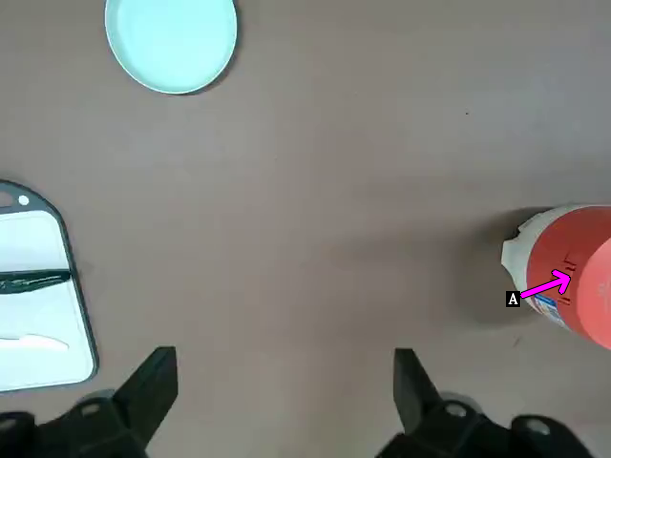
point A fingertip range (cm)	42.9
